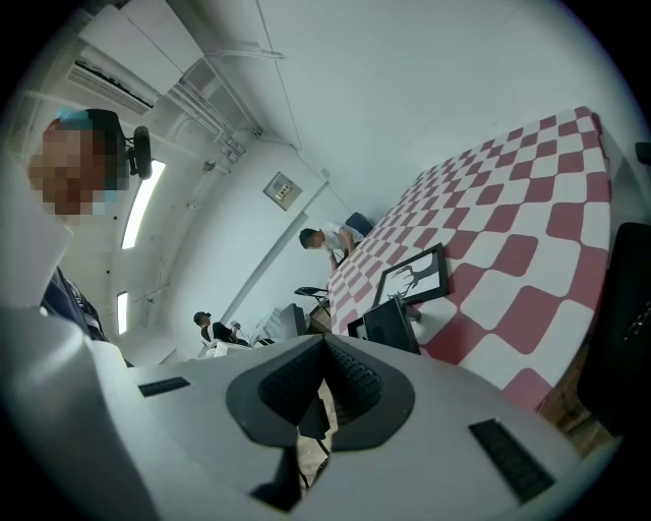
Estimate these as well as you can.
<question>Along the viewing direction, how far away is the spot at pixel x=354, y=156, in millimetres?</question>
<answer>1329 mm</answer>
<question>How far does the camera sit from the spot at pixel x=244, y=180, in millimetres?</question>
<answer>2357 mm</answer>
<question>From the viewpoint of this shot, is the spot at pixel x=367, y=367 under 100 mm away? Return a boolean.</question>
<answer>true</answer>
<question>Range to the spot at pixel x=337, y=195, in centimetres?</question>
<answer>245 cm</answer>
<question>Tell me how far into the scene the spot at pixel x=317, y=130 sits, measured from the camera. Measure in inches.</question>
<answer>52 in</answer>
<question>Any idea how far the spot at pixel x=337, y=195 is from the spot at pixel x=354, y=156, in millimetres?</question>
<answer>1123 mm</answer>
